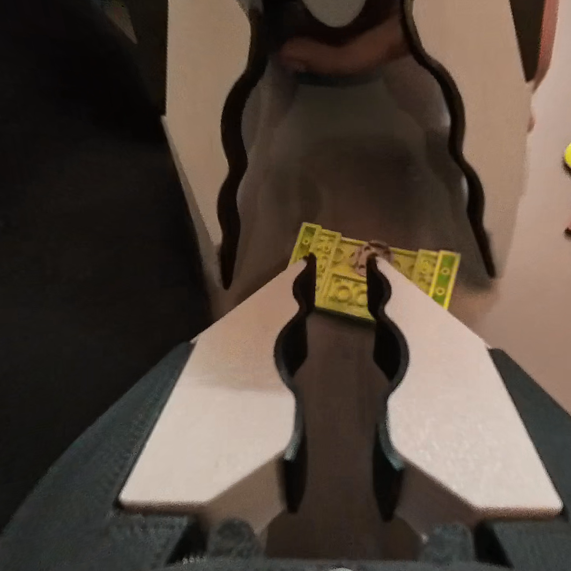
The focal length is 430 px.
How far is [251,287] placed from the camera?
189 millimetres

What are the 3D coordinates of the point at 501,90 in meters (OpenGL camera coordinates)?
(0.063, 0.056, -0.118)

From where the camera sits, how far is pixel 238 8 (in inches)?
4.96

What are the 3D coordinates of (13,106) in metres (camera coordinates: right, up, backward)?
(-0.086, 0.057, -0.156)

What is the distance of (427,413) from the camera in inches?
2.92

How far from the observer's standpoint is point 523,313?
149mm

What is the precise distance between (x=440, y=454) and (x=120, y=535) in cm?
4.8

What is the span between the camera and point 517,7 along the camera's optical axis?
4.33 inches

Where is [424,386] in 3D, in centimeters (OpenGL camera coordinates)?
(2.7, -2.0, -8.0)

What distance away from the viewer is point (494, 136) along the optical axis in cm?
12.4

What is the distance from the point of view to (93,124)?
0.177 m

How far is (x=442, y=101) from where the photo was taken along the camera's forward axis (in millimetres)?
187

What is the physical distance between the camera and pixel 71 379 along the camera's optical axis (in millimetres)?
141

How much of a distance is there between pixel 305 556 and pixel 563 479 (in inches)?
4.52
